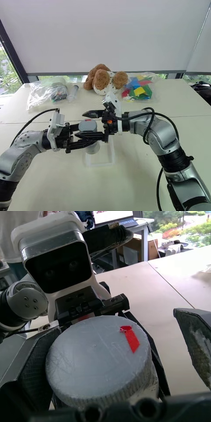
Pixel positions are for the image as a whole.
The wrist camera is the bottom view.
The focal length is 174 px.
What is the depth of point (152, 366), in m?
0.078
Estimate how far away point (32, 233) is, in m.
0.104
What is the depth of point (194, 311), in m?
0.078
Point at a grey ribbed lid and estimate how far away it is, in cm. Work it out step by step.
Pixel: (100, 365)
Endpoints: (45, 371), (151, 353)
Apparent size = √((151 − 45)² + (371 − 353)²) = 108 px
Physical size ≈ 4.6 cm
Distance from the camera = focal length × physical size ÷ apparent size = 174 × 4.6 ÷ 108 = 7.4 cm
